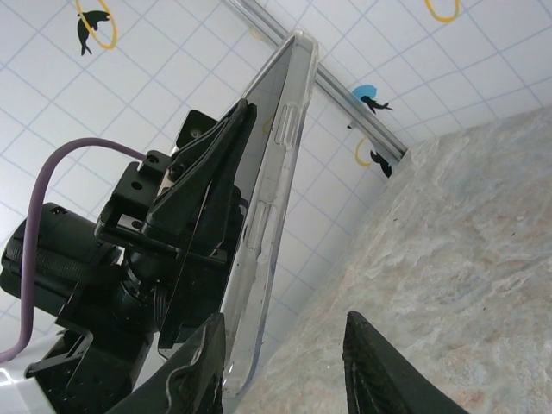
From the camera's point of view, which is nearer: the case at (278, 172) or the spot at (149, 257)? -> the case at (278, 172)
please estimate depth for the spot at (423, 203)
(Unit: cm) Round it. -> about 59 cm
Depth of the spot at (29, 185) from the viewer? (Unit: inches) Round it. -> about 24 in
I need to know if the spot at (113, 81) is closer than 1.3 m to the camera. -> yes
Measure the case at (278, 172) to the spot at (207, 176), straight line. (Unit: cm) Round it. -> about 5 cm
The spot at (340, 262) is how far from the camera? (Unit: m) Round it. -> about 0.69 m
